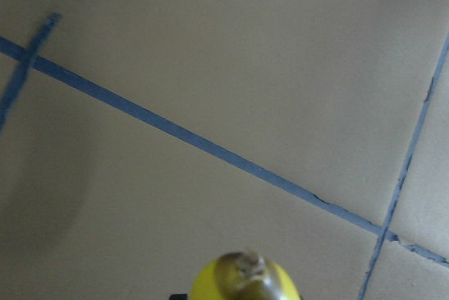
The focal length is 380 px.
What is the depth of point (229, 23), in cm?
33.9
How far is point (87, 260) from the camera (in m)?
0.298
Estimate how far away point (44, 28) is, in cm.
27.7
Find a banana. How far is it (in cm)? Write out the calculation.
Position in the image: (240, 278)
Edges: (195, 278), (290, 278)
Apparent size = 290 - 195 = 95 px
Actual size ≈ 3.8 cm
Depth = focal length × actual size / apparent size = 380 × 3.8 / 95 = 15.2 cm
